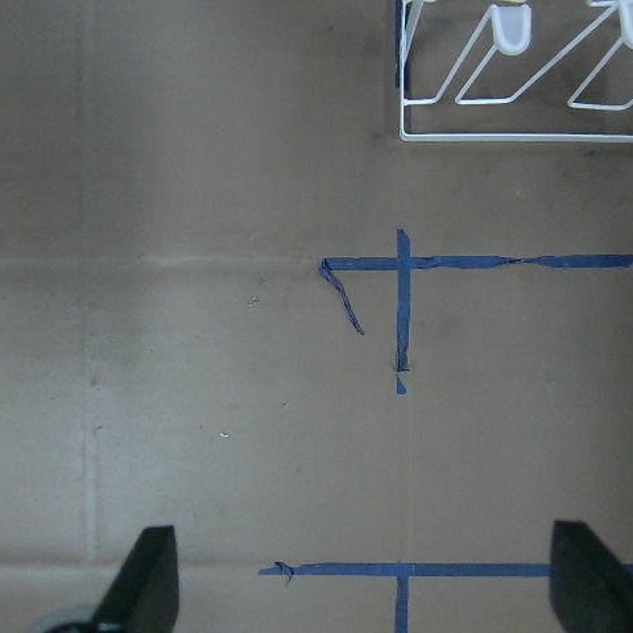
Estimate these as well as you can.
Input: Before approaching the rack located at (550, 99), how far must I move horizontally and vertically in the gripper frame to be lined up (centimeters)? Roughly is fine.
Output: Right by 17 cm and up by 19 cm.
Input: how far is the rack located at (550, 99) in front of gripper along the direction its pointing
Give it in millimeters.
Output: Around 334 mm.
